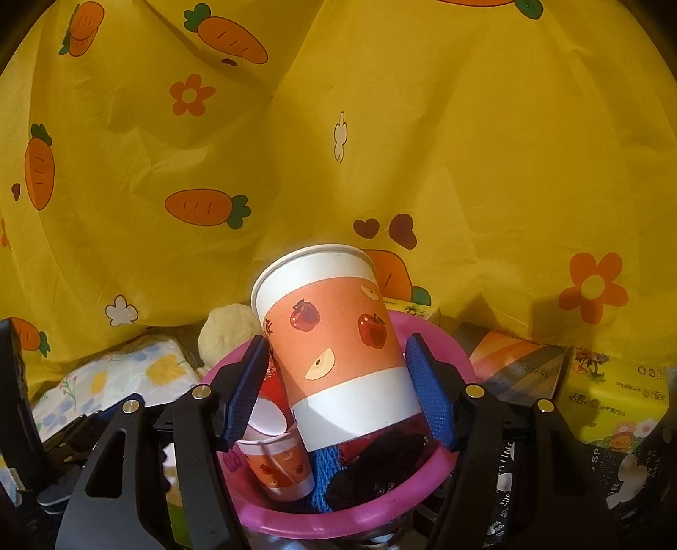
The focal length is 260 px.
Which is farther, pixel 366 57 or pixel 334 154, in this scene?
pixel 334 154

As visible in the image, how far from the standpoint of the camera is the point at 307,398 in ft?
0.299

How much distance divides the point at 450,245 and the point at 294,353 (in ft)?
0.851

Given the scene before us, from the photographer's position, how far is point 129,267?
364 mm

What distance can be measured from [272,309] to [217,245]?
44.0 centimetres

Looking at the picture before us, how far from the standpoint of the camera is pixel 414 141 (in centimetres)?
25.5

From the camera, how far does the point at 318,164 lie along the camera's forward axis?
1.266 ft

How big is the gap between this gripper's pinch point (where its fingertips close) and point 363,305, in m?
0.034

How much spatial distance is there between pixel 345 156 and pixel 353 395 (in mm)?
312

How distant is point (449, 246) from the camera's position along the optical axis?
0.975ft

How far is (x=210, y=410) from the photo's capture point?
0.067 m

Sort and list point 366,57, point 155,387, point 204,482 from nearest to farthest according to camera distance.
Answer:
point 204,482 → point 366,57 → point 155,387

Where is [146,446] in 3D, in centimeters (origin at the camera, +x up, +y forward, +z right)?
(-5.1, 4.9, -5.6)

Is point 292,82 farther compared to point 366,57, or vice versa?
point 292,82

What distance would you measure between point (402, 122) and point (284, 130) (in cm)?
25.8

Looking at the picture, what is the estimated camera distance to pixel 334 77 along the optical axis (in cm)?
28.4

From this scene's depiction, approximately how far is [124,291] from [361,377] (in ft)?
1.514

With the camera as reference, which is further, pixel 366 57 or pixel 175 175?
pixel 175 175

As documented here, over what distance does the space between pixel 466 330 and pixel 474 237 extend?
0.125 metres

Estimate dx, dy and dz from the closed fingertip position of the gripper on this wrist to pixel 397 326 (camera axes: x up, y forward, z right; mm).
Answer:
(-14, 127, 61)

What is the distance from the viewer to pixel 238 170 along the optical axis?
446mm

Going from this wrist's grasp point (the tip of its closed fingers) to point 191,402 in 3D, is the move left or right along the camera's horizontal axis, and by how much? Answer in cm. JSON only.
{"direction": "left", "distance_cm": 4.6}

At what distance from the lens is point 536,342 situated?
0.238m

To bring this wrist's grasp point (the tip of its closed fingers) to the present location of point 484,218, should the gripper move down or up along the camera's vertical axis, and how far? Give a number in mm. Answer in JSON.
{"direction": "up", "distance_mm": 100}

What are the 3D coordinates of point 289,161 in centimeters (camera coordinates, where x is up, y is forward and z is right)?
(21.2, 44.4, -8.7)

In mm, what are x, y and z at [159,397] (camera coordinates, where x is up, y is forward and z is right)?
(-177, 290, -260)

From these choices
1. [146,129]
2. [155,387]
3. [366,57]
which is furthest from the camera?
[146,129]
